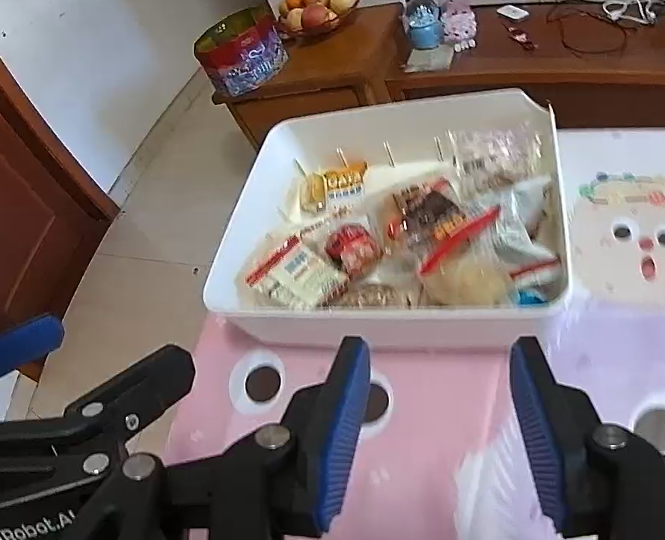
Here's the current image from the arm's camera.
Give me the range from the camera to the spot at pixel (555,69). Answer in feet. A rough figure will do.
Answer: 3
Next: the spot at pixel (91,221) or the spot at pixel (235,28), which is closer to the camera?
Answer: spot at pixel (235,28)
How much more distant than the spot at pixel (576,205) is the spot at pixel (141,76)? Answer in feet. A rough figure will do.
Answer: 5
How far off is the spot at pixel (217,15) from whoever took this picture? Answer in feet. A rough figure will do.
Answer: 8
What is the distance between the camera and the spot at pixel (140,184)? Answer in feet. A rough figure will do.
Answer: 7
